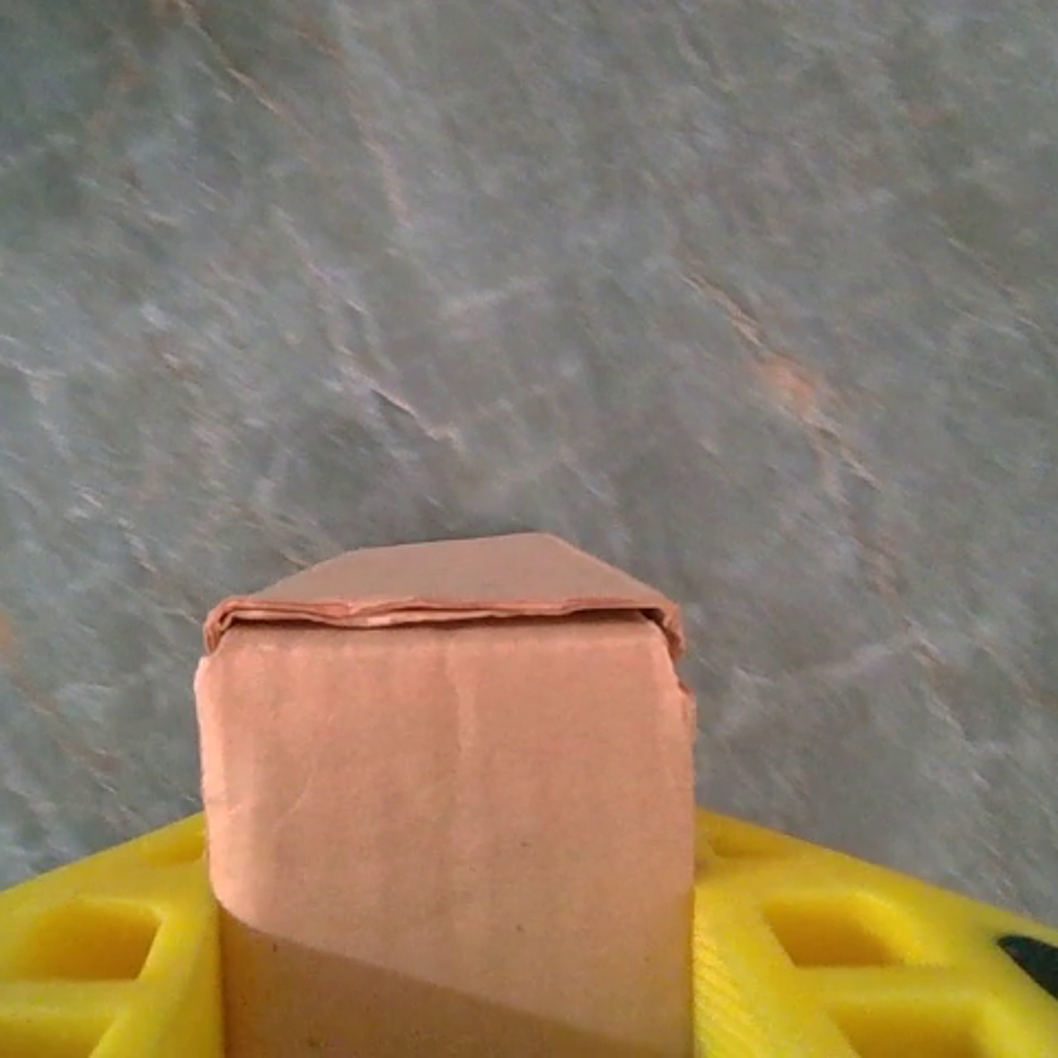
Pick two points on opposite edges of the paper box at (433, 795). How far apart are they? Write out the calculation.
Real span ≈ 4.0 cm
Opposite edges: (204, 797), (691, 793)
Span in pixels = sqrt((691 - 204)^2 + (797 - 793)^2) = 487 px
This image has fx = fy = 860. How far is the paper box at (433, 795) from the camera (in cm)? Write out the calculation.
Depth = focal length * real span / span in pixels = 860 * 4.0 / 487 = 7.1 cm
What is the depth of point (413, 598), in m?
0.073
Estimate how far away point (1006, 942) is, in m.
0.063
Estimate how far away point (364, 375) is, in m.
0.170
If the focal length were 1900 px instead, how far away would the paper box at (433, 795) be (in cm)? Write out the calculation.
Depth = focal length * real span / span in pixels = 1900 * 4.0 / 487 = 15.6 cm
